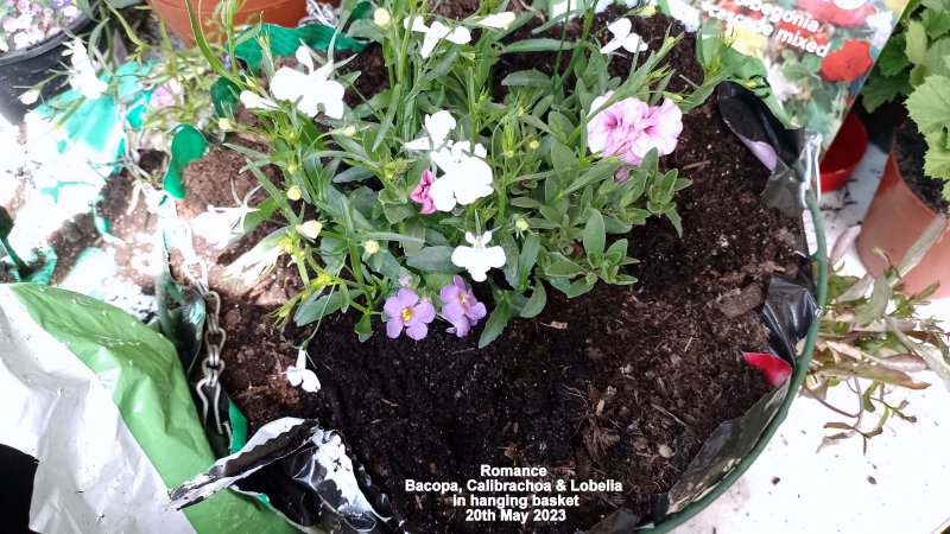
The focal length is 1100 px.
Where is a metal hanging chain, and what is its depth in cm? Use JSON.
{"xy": [210, 303], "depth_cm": 53.5}
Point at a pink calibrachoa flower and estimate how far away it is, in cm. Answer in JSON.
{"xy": [633, 128], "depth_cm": 43.8}
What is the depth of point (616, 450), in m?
0.502
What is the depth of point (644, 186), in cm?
48.3
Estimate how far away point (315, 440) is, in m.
0.487
